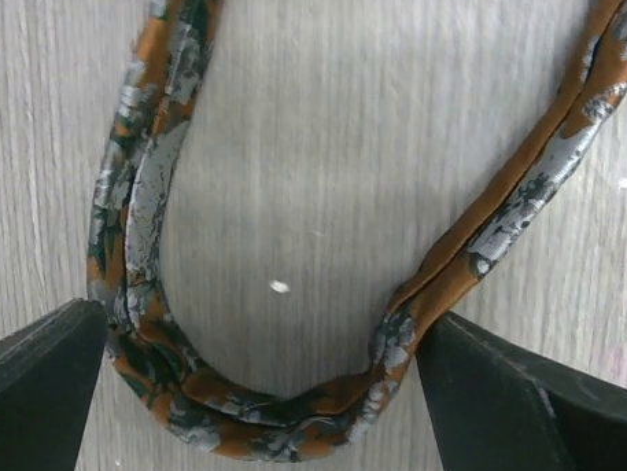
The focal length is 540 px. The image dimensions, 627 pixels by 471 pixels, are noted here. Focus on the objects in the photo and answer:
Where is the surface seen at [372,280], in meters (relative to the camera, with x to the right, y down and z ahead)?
(0.018, 0.014, 0.169)

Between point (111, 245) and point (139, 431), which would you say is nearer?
point (111, 245)

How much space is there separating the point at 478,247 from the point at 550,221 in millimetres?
23

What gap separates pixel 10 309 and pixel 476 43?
0.183m

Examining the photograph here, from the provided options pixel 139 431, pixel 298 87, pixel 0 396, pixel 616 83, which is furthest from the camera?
pixel 139 431

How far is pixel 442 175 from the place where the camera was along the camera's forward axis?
162mm

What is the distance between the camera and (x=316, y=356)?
0.576 feet

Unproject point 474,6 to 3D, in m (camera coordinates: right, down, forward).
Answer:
(0.044, -0.063, 0.154)

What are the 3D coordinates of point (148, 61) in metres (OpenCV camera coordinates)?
(-0.050, -0.053, 0.161)

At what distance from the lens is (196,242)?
0.177 meters

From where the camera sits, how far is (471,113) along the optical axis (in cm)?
15.8

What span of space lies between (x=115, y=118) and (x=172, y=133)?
0.058ft

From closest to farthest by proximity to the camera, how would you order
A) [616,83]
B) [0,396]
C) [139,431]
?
[0,396] < [616,83] < [139,431]

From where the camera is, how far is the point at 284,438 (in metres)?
0.160

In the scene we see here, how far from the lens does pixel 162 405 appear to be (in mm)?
160

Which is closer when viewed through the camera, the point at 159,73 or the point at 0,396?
the point at 0,396

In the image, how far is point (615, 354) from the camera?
0.526 ft

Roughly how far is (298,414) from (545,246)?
0.292 ft

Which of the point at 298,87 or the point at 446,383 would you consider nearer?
the point at 446,383

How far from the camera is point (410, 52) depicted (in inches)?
6.24

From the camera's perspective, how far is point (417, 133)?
6.35 inches

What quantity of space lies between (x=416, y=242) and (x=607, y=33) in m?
0.073

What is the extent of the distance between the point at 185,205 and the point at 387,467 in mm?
109
